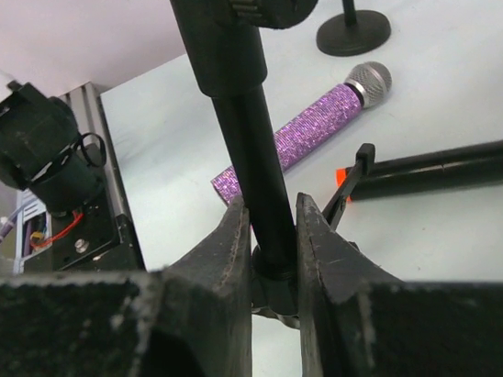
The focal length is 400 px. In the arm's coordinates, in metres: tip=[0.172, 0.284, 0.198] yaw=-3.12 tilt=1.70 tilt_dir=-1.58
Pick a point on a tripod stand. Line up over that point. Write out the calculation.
Tripod stand: pixel (253, 148)
Spot straight below the gripper: (277, 203)
Gap right in the image ~ 0.005 m (as if seen from straight overhead; perspective puts the point's pixel left of the landing spot)
Gap up in the image ~ -0.015 m (as if seen from straight overhead; perspective puts the point's pixel above the landing spot)
Image right, in the arm's axes = (cos(yaw), sin(yaw)) = (cos(-3.12), sin(-3.12)) = (-1.000, -0.022)
Image up, in the arm's axes = (-sin(yaw), cos(yaw)) = (0.022, -1.000)
Move = gap right * image right + gap up * image up = 0.005 * (-1.000, -0.022) + (-0.015) * (0.022, -1.000) = (-0.005, 0.015) m
New position = tip + move = (0.172, 0.284) + (-0.005, 0.015) = (0.167, 0.299) m
Distance to move = sqrt((-0.005)**2 + 0.015**2) = 0.016 m
Lined up before the move (within 0.02 m)? 0.016 < 0.02, so yes
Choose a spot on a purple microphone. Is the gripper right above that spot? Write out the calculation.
Purple microphone: pixel (299, 133)
Spot straight below the gripper: (277, 203)
Gap right in the image ~ -0.020 m (as if seen from straight overhead; perspective puts the point's pixel right of the landing spot)
Gap up in the image ~ 0.225 m
Image right, in the arm's axes = (cos(yaw), sin(yaw)) = (cos(-3.12), sin(-3.12)) = (-1.000, -0.022)
Image up, in the arm's axes = (-sin(yaw), cos(yaw)) = (0.022, -1.000)
Move = gap right * image right + gap up * image up = -0.020 * (-1.000, -0.022) + 0.225 * (0.022, -1.000) = (0.025, -0.225) m
New position = tip + move = (0.172, 0.284) + (0.025, -0.225) = (0.197, 0.059) m
Distance to move = sqrt(0.025**2 + (-0.225)**2) = 0.226 m
Lined up (within 0.02 m)? 0.226 >= 0.02, so no
